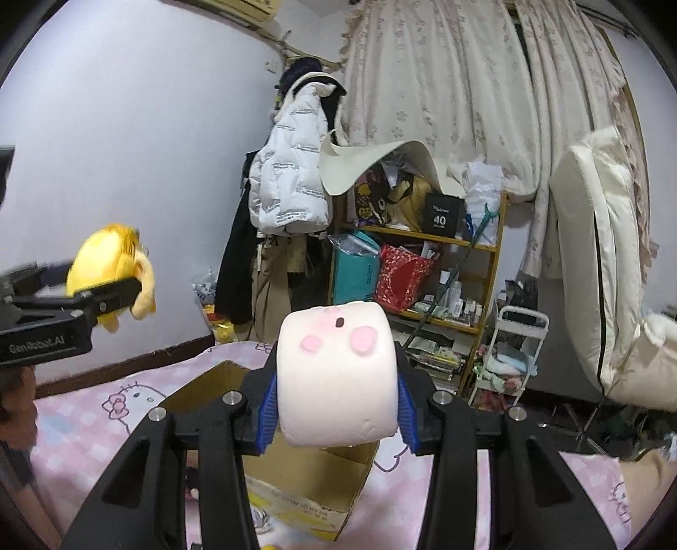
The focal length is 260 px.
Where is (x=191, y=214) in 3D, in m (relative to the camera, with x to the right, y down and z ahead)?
(-0.704, -0.323, 1.092)

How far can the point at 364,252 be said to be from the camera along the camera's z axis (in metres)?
1.042

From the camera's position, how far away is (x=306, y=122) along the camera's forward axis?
938mm

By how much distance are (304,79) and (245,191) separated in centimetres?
61.9

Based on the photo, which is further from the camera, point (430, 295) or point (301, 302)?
point (301, 302)

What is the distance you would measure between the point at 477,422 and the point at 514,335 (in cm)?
109.5

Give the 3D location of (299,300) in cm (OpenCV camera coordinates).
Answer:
(-18.2, 9.2, 126.0)

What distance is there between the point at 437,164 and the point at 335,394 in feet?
4.258

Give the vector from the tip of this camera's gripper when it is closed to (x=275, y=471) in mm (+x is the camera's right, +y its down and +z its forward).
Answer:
(-86, 224, 152)

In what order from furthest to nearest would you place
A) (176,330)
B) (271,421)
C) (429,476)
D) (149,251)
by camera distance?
(176,330), (149,251), (429,476), (271,421)

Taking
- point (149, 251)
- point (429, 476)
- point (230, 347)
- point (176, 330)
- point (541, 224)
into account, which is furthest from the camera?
point (176, 330)

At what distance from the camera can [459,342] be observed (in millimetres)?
1011

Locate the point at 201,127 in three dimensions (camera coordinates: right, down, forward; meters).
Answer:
(-0.675, -0.762, 1.001)

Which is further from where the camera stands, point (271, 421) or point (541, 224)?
point (541, 224)

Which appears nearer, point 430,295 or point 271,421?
point 271,421

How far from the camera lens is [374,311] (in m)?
0.111

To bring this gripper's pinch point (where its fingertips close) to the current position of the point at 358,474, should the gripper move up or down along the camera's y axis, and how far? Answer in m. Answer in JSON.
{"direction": "down", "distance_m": 0.233}

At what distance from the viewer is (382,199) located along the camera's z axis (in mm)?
1031

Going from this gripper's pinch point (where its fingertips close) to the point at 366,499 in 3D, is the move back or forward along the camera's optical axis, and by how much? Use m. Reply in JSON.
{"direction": "forward", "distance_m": 0.125}

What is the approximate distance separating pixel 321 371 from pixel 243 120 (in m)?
1.518

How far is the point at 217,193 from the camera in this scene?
117.8cm

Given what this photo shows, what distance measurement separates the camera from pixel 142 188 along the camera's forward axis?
2.829ft

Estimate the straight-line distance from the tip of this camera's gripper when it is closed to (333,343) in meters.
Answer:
0.034

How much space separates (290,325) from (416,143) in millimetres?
986

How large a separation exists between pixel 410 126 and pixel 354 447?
1377 millimetres

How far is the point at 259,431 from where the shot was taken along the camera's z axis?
6.5 cm

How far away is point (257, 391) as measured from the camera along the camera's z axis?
8.1 centimetres
